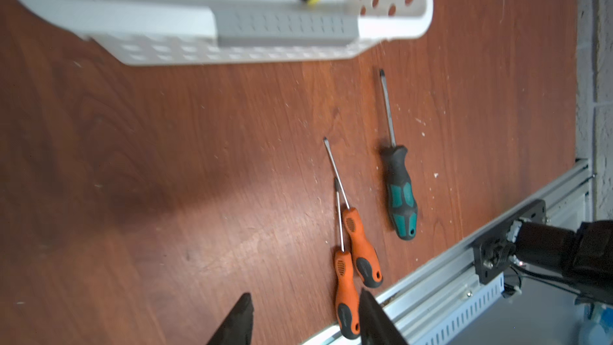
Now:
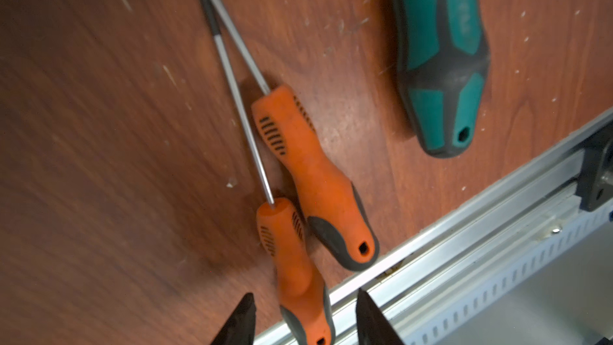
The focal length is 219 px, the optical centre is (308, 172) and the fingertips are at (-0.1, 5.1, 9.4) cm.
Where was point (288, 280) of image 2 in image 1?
[346, 288]
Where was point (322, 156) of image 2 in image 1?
[364, 234]
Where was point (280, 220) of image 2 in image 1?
[348, 258]
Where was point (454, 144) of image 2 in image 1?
[409, 235]
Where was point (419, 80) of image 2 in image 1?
[396, 211]
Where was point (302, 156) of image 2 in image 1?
[359, 233]
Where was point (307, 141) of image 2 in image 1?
[361, 228]
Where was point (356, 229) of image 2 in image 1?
[375, 265]
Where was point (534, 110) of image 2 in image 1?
[443, 225]
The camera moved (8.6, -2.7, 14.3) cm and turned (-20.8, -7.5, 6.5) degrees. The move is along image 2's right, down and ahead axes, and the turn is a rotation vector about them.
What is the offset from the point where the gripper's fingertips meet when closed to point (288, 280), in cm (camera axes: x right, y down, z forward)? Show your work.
Same point in image 1: (346, 288)
Lens distortion: small
Corrected for the turn = (346, 288) rotated by (20.8, 7.5, -6.5) degrees = (378, 195)
Parallax in x = 378 - 288 = 90 px
Pixels from centre = 378 - 308 = 70 px
Depth = (focal length * move right - pixels from centre * move ahead) / parallax = (219 * 8.6 - 70 * 14.3) / 90 = (1883.4 - 1001) / 90 = 882.4 / 90 = 9.8 cm
Right of the camera ~ -0.9 cm
Down from the camera ~ 4.5 cm
From the fingertips = (right, down, depth) - fingertips = (-0.9, 4.5, 9.8) - (-0.1, 5.1, 9.4) = (-0.8, -0.6, 0.4) cm
If I closed now, would that point be between the fingertips? maybe
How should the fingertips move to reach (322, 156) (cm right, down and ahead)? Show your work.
Same point in image 1: (364, 234)
Lens distortion: small
Corrected for the turn = (364, 234) rotated by (20.8, 7.5, -6.5) degrees = (396, 145)
Parallax in x = 396 - 322 = 74 px
Pixels from centre = 396 - 308 = 88 px
Depth = (focal length * move right - pixels from centre * move ahead) / parallax = (219 * 8.6 - 88 * 14.3) / 74 = (1883.4 - 1258.4) / 74 = 625 / 74 = 8.4 cm
Right of the camera = (x - centre x) * depth / focal length = (322 - 308) * 8.4 / 219 = 0.5 cm
Down from the camera = (y - centre y) * depth / focal length = (156 - 172) * 8.4 / 219 = -0.6 cm
From the fingertips = (right, down, depth) - fingertips = (0.5, -0.6, 8.4) - (-0.1, 5.1, 9.4) = (0.6, -5.7, -1.0) cm
If I closed now, would that point be between the fingertips? no
